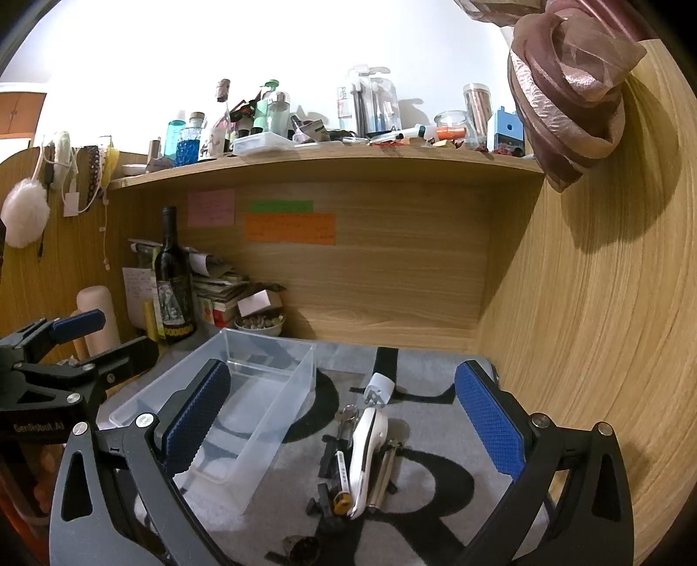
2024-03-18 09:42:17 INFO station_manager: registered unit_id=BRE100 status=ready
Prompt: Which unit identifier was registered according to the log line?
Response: The registered unit identifier is BRE100.

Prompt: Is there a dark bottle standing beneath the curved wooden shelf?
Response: Yes, a dark bottle stands beneath the shelf.

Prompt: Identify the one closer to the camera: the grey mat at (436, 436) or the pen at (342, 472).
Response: The pen sits closer.

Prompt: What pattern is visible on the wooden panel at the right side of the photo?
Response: Wood grain

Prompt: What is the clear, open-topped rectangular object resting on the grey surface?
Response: A plastic bin

